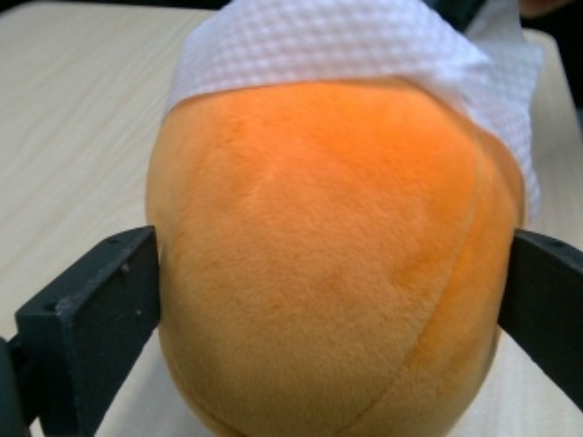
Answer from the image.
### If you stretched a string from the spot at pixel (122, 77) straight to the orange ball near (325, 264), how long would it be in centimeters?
About 32.8 centimeters.

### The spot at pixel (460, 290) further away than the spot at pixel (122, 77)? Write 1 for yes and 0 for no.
0

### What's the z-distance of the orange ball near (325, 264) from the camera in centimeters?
It's 7.5 centimeters away.

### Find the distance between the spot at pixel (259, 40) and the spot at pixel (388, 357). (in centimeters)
The distance is about 7.2 centimeters.

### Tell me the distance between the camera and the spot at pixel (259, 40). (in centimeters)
Looks like 8.7 centimeters.

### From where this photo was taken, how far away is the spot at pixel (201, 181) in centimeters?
8.4 centimeters from the camera.

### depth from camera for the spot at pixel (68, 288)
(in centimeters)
Around 6.5 centimeters.

